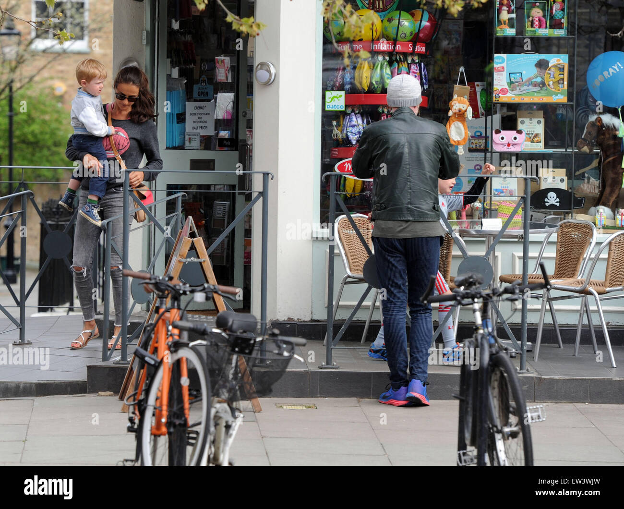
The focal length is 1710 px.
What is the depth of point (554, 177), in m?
15.78
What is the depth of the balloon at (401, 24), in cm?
1528.1
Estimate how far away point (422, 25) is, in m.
15.41
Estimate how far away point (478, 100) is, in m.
15.75
